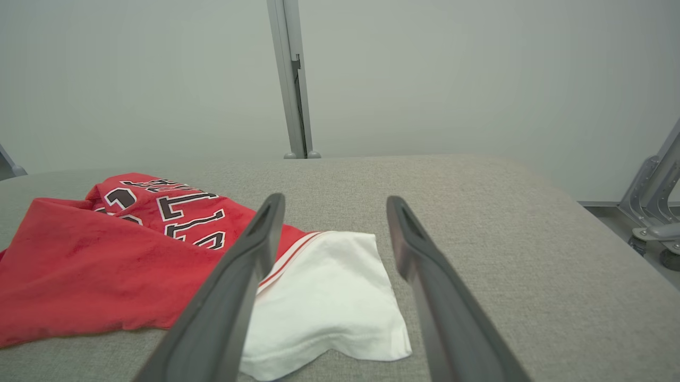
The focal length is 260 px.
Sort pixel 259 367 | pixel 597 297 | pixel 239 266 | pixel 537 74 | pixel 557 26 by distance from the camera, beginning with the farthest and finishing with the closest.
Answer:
1. pixel 537 74
2. pixel 557 26
3. pixel 597 297
4. pixel 259 367
5. pixel 239 266

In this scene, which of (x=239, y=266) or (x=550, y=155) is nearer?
(x=239, y=266)

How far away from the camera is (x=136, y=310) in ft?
0.64

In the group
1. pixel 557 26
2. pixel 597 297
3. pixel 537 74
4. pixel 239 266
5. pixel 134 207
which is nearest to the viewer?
pixel 239 266

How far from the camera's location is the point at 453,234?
27.5 cm

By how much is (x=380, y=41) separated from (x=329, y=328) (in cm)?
61.3

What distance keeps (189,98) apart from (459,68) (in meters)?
0.69

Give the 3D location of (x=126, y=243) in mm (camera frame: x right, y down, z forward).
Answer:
(-189, 50, 226)

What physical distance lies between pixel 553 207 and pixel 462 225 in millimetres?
134

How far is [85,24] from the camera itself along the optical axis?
0.60 m

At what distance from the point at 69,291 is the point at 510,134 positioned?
0.87 metres

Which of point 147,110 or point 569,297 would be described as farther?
point 147,110

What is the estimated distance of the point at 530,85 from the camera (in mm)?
619

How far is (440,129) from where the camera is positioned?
694mm

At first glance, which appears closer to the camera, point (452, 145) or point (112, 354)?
point (112, 354)

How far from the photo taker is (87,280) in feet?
0.68

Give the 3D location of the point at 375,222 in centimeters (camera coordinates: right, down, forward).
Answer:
(4.2, 3.8, 29.5)

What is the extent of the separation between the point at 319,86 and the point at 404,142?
0.902 feet

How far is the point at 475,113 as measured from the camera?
665 millimetres

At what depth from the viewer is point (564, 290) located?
8.54 inches

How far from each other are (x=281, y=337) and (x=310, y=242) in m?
0.08

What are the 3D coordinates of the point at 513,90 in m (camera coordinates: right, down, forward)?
(0.434, -0.241, 0.628)

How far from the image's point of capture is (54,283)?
205 mm
